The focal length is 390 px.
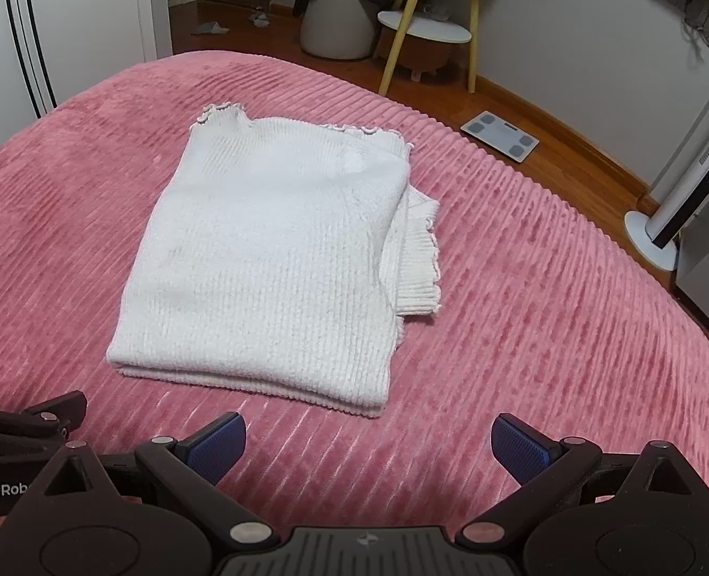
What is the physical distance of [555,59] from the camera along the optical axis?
4.184 feet

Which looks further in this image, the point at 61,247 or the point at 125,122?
the point at 125,122

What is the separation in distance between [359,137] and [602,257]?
27.5 cm

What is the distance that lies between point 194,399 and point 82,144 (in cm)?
37.0

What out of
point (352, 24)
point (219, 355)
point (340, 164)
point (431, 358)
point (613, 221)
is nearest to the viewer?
point (219, 355)

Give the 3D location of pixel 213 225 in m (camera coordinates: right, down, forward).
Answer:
(-0.101, -0.046, 0.269)

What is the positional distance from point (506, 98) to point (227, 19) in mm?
1799

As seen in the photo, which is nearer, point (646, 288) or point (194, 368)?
point (194, 368)

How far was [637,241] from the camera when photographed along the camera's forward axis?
1169 millimetres

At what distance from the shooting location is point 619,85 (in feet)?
3.768

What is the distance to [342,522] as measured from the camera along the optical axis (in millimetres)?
203

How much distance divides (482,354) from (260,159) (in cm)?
24.9

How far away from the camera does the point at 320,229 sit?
26.8 cm

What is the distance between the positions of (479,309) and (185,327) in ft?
0.712

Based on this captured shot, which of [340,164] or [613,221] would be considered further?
[613,221]

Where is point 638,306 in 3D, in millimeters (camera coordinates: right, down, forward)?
(282, 13, 317)

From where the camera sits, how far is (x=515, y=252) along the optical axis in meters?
0.336

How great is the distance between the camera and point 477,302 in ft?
1.003

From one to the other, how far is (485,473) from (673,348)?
9.98 inches

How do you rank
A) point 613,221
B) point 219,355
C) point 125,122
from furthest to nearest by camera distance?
point 613,221 → point 125,122 → point 219,355

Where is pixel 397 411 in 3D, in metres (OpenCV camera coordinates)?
(0.028, 0.081, 0.247)

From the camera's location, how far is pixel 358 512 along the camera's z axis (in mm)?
207

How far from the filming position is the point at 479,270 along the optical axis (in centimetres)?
32.3
